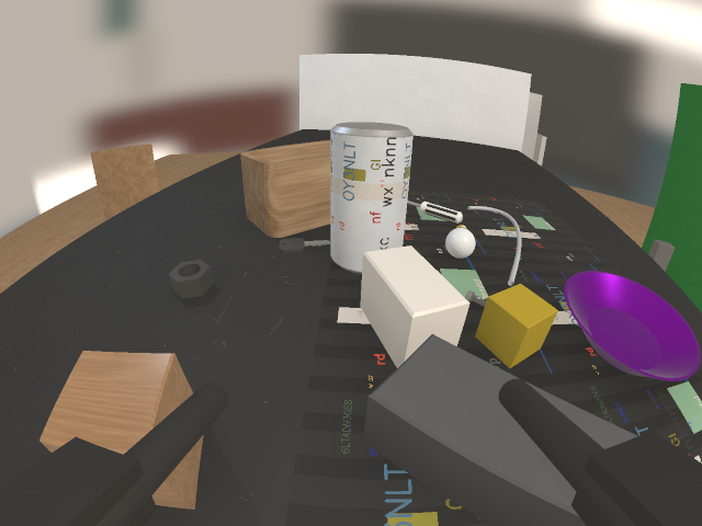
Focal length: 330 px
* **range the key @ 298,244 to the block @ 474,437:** 252 mm
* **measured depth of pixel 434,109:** 1018 mm
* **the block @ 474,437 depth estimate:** 104 mm
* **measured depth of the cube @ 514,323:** 177 mm
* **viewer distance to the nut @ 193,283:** 238 mm
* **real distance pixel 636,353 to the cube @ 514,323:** 131 mm
